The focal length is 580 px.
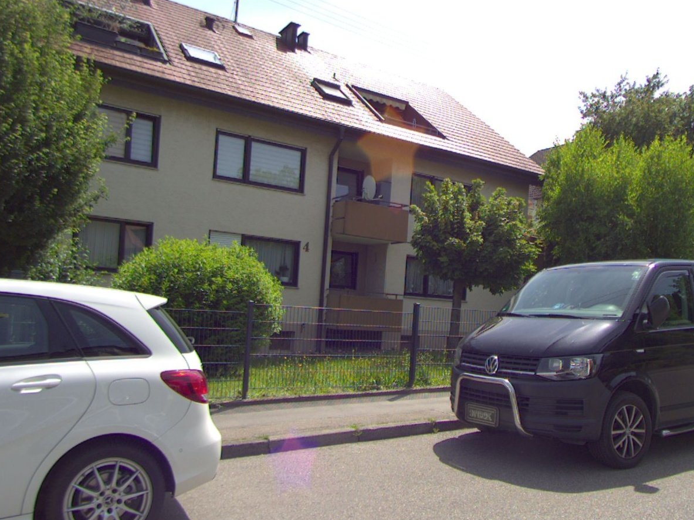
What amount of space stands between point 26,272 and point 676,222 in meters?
16.8

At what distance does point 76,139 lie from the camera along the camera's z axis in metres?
8.82

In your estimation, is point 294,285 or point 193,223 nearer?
point 193,223

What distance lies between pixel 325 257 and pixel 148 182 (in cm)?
535

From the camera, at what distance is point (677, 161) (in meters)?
17.0

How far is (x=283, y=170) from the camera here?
1700cm

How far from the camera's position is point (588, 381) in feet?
16.1

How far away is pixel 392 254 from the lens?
18.6 m

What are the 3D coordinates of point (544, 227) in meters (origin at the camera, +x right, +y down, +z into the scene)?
(7.23, -1.16, 21.03)

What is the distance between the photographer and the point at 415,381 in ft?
28.3

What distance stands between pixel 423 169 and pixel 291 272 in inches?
228

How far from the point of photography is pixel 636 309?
5.42 m

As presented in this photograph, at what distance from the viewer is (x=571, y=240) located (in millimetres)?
18262

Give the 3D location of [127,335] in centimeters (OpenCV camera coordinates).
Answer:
(-134, 44, 354)

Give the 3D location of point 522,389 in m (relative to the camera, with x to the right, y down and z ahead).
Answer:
(1.60, 1.13, 5.13)

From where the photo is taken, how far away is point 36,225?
7597 millimetres

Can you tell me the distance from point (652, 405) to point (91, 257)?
42.7 feet

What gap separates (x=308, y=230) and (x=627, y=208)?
10.0m

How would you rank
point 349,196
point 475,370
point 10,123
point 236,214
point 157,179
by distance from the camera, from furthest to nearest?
point 349,196 > point 236,214 > point 157,179 > point 10,123 > point 475,370

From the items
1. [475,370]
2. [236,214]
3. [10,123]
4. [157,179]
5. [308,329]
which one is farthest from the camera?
[308,329]

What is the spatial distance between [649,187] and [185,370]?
17.3m

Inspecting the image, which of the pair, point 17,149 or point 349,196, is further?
point 349,196
